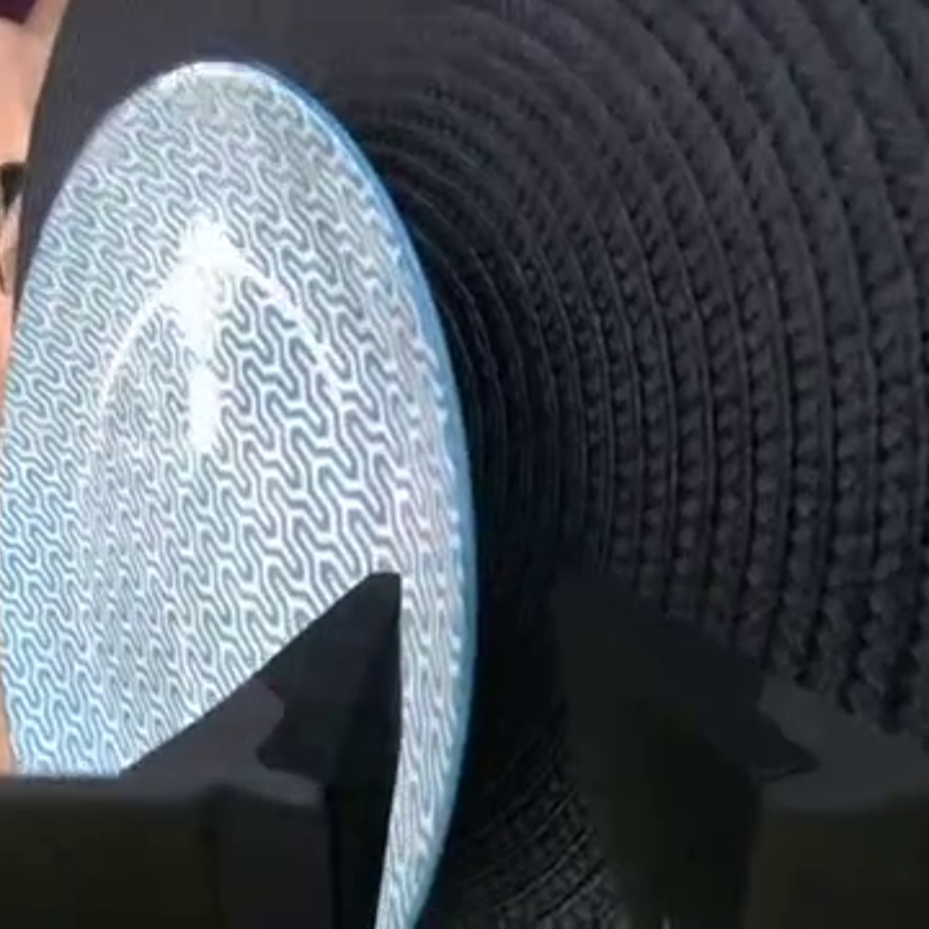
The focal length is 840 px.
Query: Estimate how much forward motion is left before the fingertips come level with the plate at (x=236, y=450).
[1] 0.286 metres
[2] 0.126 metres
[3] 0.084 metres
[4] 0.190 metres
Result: 3
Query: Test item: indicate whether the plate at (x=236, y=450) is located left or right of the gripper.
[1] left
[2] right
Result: 1
